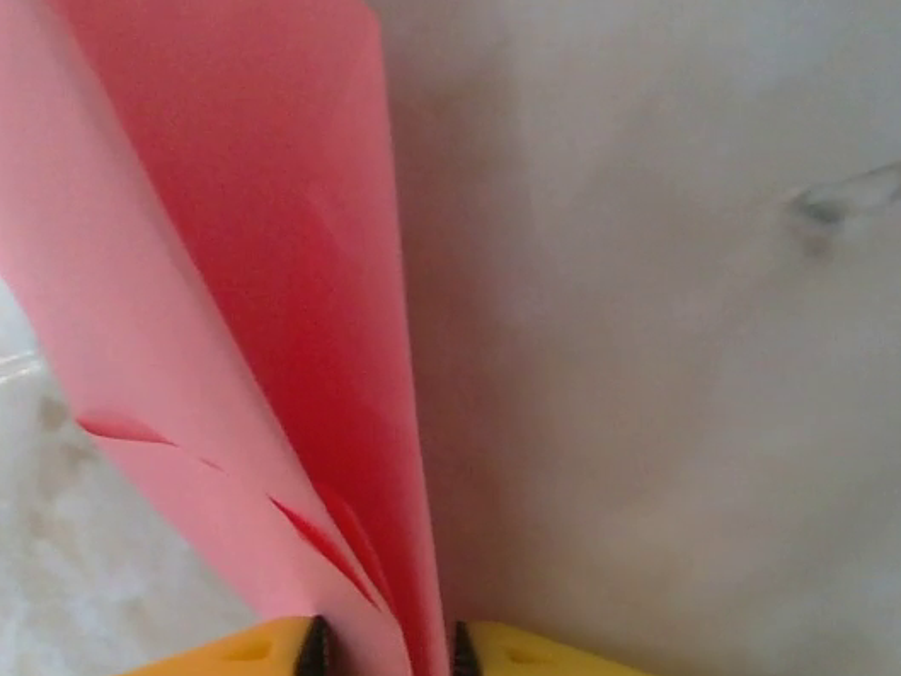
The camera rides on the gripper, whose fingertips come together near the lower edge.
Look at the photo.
Relative to my fingers, the paper at 242,283 is on my left.
The vertical component of the paper at 242,283's offset from the gripper axis, in the wrist image, is 5 cm up.
Along the camera's viewing axis, the paper at 242,283 is 9 cm out.
